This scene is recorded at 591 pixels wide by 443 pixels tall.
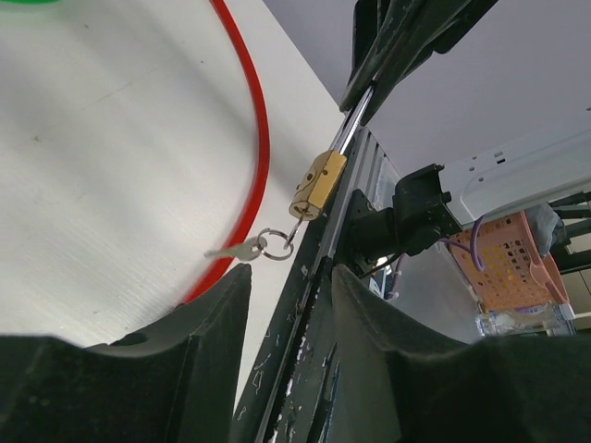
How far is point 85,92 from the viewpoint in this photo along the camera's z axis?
28.4 centimetres

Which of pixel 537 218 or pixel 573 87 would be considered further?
pixel 537 218

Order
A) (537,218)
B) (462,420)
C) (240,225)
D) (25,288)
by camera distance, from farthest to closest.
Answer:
(537,218) → (240,225) → (25,288) → (462,420)

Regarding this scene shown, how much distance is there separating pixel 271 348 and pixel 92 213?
8.08 inches

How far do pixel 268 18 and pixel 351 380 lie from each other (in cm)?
62.0

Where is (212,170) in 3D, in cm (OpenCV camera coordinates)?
(-8.3, -5.1, 36.0)

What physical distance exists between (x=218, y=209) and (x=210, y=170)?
1.64 inches

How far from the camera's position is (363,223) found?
49.5 centimetres

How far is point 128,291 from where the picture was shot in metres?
0.252

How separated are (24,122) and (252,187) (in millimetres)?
208

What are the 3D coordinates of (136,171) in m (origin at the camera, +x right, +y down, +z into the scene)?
(-0.130, -0.041, 0.294)

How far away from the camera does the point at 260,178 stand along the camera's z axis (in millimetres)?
405

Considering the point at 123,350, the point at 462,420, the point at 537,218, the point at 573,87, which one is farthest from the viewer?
the point at 537,218

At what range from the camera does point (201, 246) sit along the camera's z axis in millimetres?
316

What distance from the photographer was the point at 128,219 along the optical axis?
10.74 inches

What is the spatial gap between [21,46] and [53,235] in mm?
145

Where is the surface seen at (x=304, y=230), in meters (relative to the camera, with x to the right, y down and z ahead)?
(0.012, 0.012, 0.453)

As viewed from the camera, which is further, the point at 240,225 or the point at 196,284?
the point at 240,225

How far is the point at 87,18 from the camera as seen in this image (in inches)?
12.31

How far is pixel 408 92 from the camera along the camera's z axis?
2.233ft

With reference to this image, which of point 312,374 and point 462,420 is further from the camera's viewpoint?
point 312,374

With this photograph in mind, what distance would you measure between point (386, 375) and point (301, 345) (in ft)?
1.041

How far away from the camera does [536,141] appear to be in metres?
0.368
